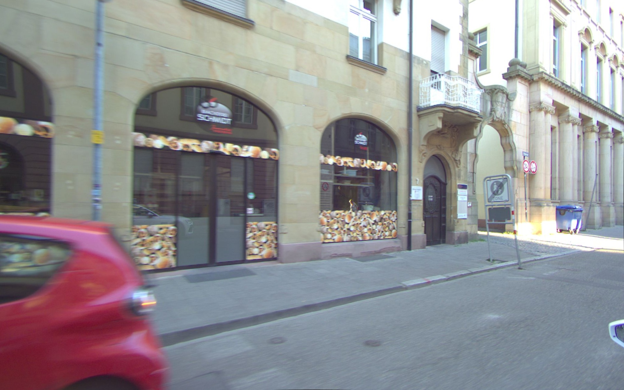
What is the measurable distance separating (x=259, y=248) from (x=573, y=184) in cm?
2121

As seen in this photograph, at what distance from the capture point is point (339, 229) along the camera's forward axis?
8.58 metres

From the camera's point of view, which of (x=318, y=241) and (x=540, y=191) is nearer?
(x=318, y=241)

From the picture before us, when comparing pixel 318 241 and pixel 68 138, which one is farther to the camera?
pixel 318 241

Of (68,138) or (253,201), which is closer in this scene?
(68,138)

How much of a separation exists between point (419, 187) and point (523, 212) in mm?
7796

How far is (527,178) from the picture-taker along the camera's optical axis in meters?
15.4

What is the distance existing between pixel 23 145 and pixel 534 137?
65.1 feet

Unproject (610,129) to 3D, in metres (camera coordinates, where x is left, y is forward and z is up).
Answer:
(-21.05, 22.72, 4.65)

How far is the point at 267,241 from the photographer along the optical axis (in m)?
7.36

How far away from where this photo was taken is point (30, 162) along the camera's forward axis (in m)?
9.34

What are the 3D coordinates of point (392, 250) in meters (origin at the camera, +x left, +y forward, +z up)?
(-2.22, 9.17, -1.47)

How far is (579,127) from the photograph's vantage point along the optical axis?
770 inches

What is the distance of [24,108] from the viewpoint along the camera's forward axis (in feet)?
28.9

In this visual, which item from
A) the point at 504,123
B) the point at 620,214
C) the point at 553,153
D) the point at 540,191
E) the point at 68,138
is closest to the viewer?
the point at 68,138

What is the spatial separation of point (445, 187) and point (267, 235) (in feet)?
23.3

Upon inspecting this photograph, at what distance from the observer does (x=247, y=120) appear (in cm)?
979

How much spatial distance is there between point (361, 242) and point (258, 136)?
5864 mm

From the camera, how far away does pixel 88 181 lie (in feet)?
17.2

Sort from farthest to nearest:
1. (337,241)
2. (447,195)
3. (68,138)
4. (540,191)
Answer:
1. (540,191)
2. (447,195)
3. (337,241)
4. (68,138)

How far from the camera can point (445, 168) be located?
11.3 metres

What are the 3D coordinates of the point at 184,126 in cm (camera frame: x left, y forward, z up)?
(434, 1072, 228)

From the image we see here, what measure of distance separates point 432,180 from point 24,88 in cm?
1131
